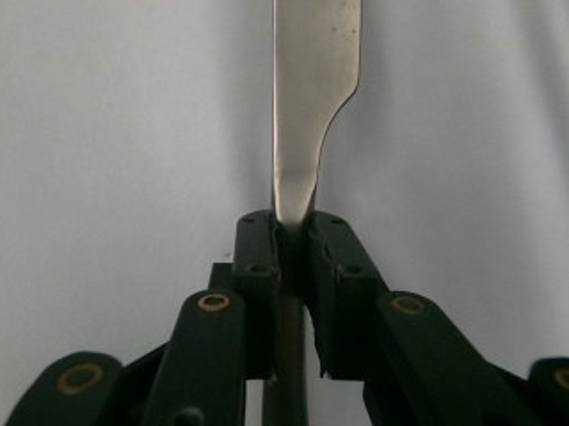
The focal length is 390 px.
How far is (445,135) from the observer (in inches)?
5.00

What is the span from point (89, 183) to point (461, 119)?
119mm

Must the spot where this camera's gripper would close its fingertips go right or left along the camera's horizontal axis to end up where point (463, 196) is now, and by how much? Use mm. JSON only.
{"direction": "right", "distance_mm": 58}

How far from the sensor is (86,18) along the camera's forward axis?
113 millimetres

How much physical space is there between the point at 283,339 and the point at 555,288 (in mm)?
97

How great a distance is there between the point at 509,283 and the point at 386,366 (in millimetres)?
85

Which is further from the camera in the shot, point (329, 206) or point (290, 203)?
point (329, 206)

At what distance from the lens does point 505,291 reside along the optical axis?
132mm

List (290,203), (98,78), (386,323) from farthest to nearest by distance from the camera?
(98,78) → (290,203) → (386,323)

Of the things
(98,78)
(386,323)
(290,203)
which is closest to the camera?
(386,323)

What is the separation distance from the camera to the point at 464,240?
130 millimetres

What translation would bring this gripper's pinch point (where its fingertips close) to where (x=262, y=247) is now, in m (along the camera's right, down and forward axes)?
(-0.004, 0.001, -0.030)

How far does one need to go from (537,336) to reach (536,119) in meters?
0.07

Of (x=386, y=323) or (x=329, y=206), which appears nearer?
(x=386, y=323)

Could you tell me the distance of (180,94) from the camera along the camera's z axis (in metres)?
0.12

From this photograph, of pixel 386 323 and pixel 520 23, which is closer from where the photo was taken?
pixel 386 323

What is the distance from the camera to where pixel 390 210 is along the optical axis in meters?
0.13

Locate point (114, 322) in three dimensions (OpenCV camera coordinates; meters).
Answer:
(-0.055, 0.036, 0.121)

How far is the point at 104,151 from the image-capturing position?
0.12 m

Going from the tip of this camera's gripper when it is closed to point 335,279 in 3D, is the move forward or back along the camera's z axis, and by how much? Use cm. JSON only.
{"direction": "back", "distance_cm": 3.9}

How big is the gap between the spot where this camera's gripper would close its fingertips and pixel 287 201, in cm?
2.1

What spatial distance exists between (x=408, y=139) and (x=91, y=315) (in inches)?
4.57

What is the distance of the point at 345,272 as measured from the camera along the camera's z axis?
73 millimetres

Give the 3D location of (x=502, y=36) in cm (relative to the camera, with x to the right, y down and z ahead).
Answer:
(6.8, -5.5, 12.6)

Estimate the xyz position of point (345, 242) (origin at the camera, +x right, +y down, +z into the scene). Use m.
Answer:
(0.013, 0.006, 0.086)

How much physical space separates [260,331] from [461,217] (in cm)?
8.5

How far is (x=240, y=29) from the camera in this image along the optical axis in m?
0.12
